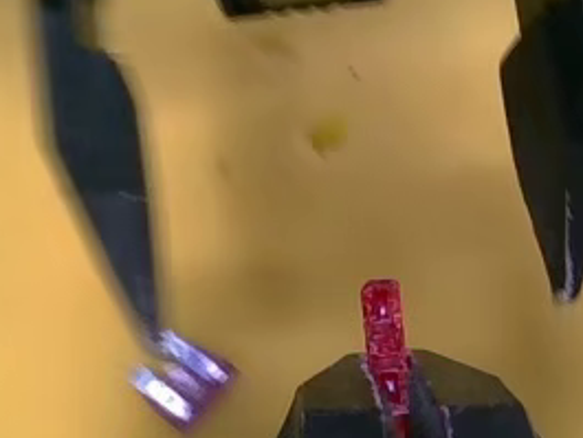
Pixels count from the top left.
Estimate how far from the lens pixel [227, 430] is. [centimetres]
Depth: 18.7 cm.
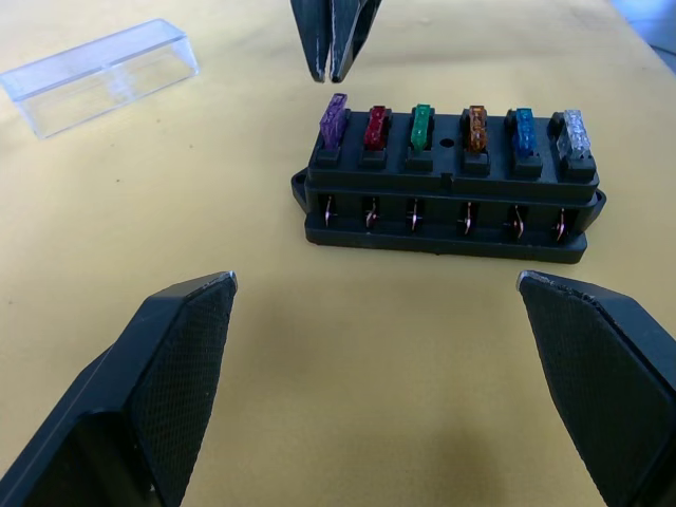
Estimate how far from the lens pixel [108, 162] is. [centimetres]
Depth: 19.4 cm.
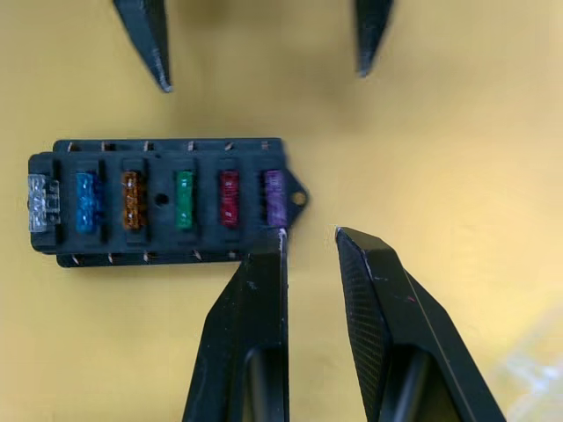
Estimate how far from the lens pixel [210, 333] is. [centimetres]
Depth: 6.3 cm.
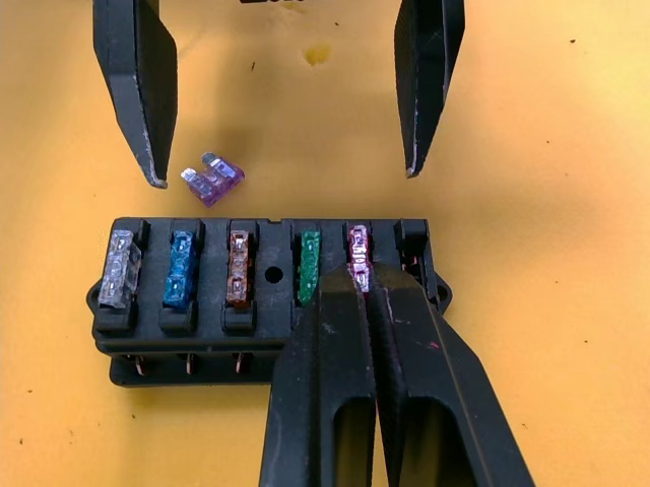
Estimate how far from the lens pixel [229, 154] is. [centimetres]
Depth: 15.6 cm.
